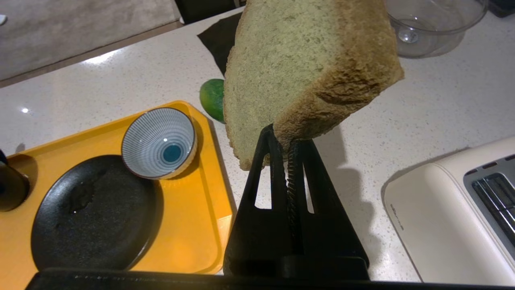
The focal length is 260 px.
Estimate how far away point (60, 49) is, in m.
1.802
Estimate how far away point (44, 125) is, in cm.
49.8
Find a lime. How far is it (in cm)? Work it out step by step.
Location: (211, 89)
Endpoints: (211, 79), (212, 117)
Size in the image = √((212 - 211)² + (117 - 79)²) = 38 px
True size ≈ 6.2 cm
Depth = focal length · true size / size in the image = 260 · 6.2 / 38 = 42.4 cm
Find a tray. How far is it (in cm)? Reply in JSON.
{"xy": [186, 249], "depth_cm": 37.5}
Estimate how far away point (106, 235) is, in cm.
39.3
